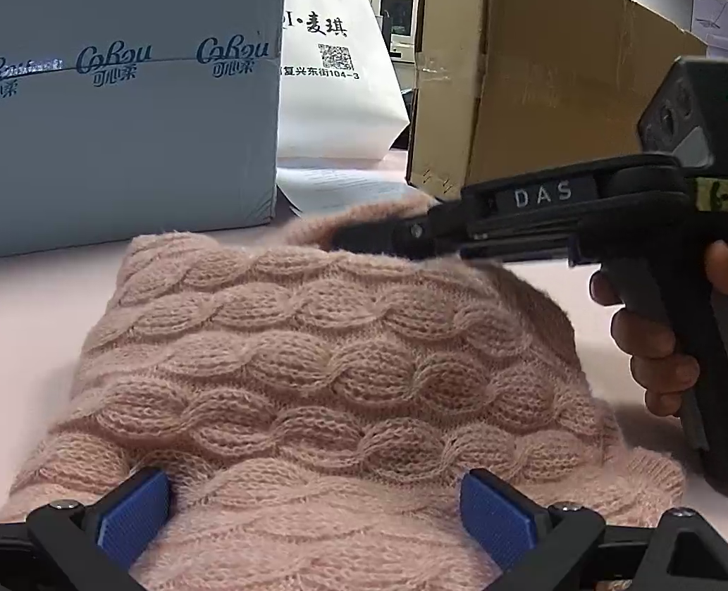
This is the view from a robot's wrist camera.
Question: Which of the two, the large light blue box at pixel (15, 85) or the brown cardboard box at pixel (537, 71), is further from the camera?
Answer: The brown cardboard box

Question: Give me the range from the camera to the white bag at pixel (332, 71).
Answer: Around 64.2 cm

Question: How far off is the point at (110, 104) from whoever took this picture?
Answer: Around 33.4 cm

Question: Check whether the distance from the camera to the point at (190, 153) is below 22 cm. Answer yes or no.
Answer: No

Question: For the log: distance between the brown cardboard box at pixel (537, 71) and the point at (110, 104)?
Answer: Around 39.9 cm

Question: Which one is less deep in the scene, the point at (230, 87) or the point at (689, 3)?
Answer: The point at (230, 87)

